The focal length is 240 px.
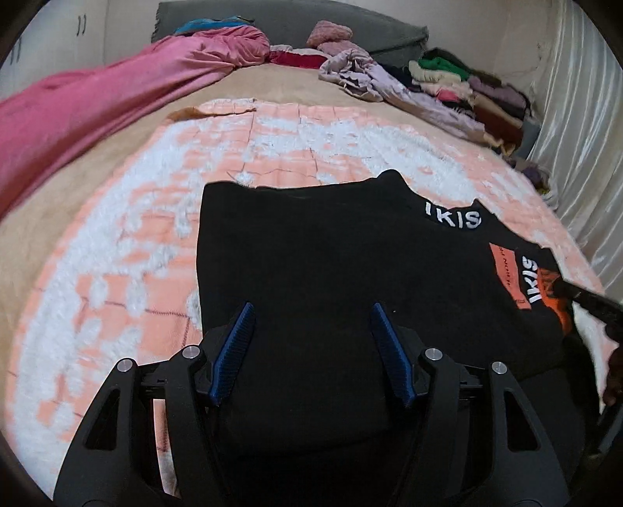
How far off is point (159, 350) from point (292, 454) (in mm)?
83

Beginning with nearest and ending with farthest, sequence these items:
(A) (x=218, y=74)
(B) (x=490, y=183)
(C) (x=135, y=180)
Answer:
(C) (x=135, y=180), (B) (x=490, y=183), (A) (x=218, y=74)

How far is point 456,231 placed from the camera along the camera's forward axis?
188 millimetres

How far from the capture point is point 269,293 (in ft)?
0.40

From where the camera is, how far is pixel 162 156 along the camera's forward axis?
0.22m

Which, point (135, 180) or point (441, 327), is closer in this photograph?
point (441, 327)

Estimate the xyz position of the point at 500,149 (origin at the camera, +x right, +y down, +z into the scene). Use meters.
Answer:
(1.378, -0.725, 1.232)

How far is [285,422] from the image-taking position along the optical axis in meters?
0.08

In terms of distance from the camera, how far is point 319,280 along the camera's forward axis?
12.8cm

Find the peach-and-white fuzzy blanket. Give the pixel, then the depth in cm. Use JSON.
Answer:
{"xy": [164, 218], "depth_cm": 16.0}

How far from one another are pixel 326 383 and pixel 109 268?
15.6 cm

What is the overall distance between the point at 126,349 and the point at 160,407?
0.04m

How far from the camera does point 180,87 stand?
43.9 cm

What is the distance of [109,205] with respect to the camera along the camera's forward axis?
0.16 meters

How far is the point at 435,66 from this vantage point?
1136 mm

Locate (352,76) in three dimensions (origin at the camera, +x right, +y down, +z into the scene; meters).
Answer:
(0.138, -0.576, 0.647)

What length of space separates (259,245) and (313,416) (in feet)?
0.31

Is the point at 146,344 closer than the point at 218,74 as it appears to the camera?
Yes
